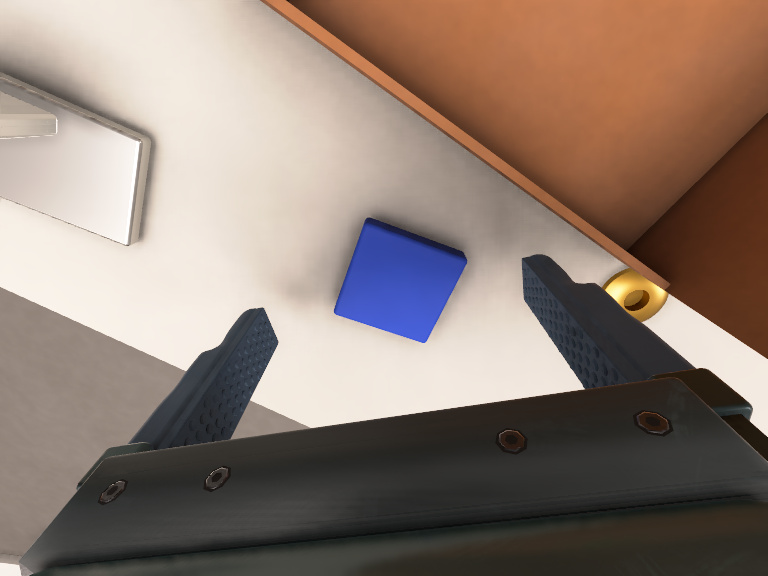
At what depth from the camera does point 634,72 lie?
131mm

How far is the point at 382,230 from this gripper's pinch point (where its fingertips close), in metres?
0.032

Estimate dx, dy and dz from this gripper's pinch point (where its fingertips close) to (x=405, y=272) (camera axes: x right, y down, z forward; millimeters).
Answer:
(7, -14, 8)

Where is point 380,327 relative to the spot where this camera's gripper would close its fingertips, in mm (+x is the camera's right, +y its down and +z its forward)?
(-5, 13, 22)

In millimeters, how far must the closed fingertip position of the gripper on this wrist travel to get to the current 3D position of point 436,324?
44

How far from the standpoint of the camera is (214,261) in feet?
0.573

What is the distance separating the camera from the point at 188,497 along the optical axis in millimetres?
59

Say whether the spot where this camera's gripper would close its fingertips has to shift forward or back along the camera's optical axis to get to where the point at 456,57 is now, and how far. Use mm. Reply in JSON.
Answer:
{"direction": "back", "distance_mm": 22}

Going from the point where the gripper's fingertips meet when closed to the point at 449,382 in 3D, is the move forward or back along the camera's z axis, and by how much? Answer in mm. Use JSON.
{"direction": "forward", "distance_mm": 52}

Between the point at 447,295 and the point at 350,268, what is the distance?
0.155ft

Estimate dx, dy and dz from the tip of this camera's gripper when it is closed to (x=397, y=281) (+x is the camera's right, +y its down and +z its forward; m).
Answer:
(0.003, -0.010, 0.011)

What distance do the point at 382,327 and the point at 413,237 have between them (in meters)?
0.048

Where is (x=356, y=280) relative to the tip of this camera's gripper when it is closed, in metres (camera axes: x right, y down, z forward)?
(-0.016, -0.010, 0.011)

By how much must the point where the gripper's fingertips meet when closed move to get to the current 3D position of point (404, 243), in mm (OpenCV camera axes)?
(6, -26, 2)

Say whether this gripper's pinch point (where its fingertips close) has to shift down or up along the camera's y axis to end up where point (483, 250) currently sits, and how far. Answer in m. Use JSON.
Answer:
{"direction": "up", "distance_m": 0.024}

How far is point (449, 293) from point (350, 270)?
0.157 feet

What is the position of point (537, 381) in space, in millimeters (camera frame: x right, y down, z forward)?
(89, 54, 202)

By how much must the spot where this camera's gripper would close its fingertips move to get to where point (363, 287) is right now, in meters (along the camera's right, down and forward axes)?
(-0.013, -0.007, 0.012)

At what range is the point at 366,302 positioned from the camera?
16.9 centimetres

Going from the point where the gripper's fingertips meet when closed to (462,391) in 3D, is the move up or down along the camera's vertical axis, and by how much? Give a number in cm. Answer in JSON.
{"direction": "down", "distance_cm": 5.5}
